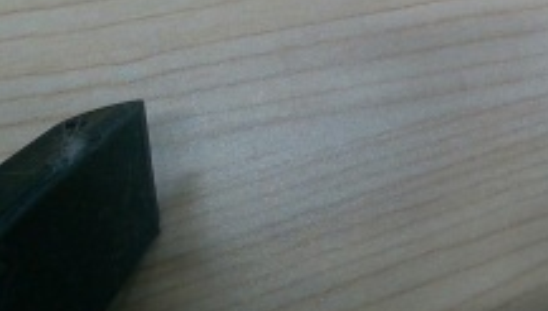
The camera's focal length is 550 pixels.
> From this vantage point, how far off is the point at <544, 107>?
10.4 cm
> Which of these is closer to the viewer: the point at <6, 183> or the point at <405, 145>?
the point at <6, 183>
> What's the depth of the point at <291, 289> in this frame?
10.1 cm
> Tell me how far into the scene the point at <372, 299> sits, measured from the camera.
9.8 cm
